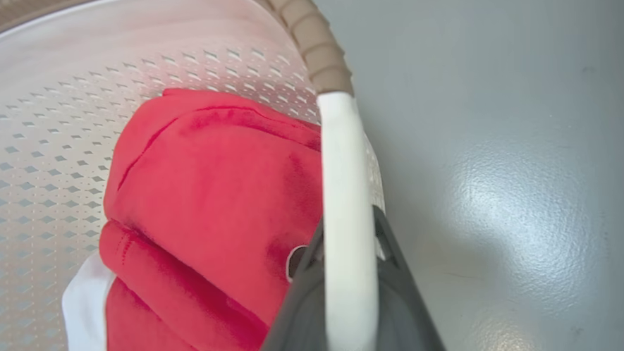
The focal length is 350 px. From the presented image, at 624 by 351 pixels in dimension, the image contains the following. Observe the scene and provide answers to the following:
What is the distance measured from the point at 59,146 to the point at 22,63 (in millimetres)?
65

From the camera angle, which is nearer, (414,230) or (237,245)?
(237,245)

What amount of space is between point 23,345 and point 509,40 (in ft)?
1.177

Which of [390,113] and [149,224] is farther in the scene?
[390,113]

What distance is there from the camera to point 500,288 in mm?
187

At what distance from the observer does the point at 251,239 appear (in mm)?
154

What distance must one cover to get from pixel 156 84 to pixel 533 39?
8.44 inches

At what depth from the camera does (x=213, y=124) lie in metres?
0.177

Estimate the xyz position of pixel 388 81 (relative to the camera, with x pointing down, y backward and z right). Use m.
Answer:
(-0.060, -0.222, 0.050)

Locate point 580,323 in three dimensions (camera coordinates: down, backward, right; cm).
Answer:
(7.9, -16.9, 14.4)

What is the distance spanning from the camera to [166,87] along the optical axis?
200 mm

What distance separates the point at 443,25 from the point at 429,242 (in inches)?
5.29

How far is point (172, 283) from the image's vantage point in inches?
6.50

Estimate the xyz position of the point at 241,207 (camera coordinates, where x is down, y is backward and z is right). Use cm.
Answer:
(1.5, -15.9, -3.2)

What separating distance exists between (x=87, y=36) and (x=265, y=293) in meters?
0.149

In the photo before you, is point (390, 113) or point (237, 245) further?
point (390, 113)

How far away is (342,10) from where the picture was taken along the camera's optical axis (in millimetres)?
239

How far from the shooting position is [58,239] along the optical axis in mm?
248

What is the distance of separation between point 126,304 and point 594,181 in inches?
10.07

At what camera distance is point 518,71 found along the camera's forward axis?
0.191 metres

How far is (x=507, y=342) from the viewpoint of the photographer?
18.3 cm
